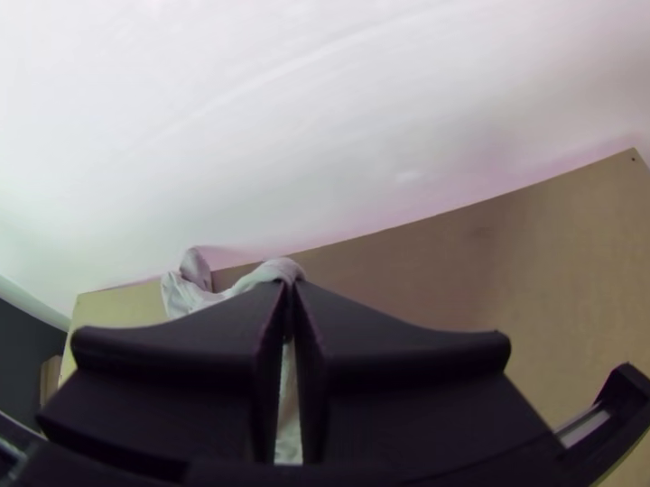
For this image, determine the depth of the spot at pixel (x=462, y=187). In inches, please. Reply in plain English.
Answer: In camera coordinates, the spot at pixel (x=462, y=187) has a depth of 14.3 inches.
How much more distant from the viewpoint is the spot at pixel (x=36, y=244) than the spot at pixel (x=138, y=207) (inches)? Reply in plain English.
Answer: Measured from the camera, the spot at pixel (x=36, y=244) sits behind the spot at pixel (x=138, y=207) by 2.7 inches.
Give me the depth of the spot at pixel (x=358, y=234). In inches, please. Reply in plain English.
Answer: The depth at the spot at pixel (x=358, y=234) is 16.1 inches.
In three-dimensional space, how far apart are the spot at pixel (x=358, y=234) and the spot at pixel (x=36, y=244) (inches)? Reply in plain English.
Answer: The straight-line distance between the spot at pixel (x=358, y=234) and the spot at pixel (x=36, y=244) is 25.3 inches.
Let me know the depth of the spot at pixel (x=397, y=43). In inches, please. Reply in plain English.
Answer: The picture puts the spot at pixel (x=397, y=43) at a depth of 8.6 inches.
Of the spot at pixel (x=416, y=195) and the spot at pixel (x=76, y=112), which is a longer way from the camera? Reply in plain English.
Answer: Between the spot at pixel (x=76, y=112) and the spot at pixel (x=416, y=195), the one that lies farther from the camera is the spot at pixel (x=416, y=195).
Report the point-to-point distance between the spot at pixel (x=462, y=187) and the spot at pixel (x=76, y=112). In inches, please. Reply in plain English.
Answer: A straight line from the spot at pixel (x=462, y=187) to the spot at pixel (x=76, y=112) would be 18.3 inches long.
